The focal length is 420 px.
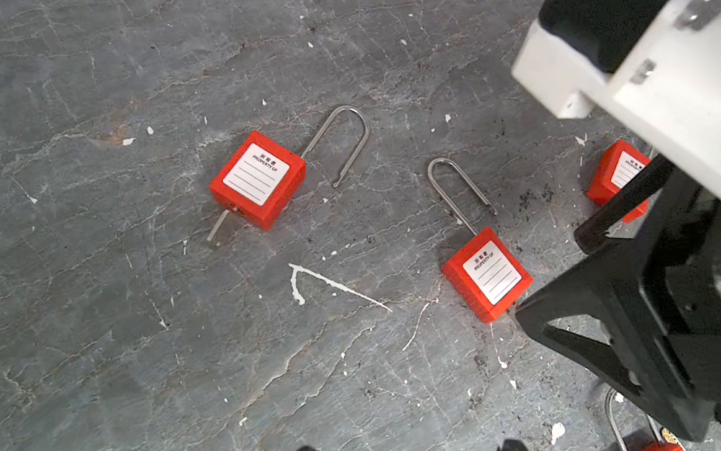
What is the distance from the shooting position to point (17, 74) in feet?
0.959

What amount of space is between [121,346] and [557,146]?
1.046 ft

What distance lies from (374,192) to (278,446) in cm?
15.6

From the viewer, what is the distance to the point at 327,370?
9.87 inches

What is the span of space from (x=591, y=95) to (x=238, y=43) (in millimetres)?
261

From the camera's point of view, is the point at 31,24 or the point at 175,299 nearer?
the point at 175,299

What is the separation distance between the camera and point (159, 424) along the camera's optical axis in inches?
9.31

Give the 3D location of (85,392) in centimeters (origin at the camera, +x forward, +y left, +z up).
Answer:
(23.9, 14.4, -8.3)

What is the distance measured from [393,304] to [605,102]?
0.572 ft

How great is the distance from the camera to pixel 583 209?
0.301m

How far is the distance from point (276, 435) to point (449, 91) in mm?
251

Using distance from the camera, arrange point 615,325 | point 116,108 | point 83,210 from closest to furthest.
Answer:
point 615,325 → point 83,210 → point 116,108

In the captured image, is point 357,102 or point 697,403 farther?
point 357,102

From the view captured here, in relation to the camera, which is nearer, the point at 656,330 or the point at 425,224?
the point at 656,330

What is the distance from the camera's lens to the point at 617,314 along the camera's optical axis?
13.1cm

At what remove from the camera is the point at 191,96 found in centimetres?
29.9

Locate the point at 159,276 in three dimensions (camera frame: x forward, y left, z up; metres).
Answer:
(0.261, 0.116, -0.028)

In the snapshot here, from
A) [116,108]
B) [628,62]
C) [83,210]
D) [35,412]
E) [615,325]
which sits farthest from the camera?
[116,108]

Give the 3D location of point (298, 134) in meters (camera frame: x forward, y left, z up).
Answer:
(0.298, 0.041, 0.059)

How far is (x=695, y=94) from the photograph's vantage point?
0.114 metres

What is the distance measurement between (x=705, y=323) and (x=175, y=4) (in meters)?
0.357

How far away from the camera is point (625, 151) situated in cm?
29.6

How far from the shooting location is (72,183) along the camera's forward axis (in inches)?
10.76
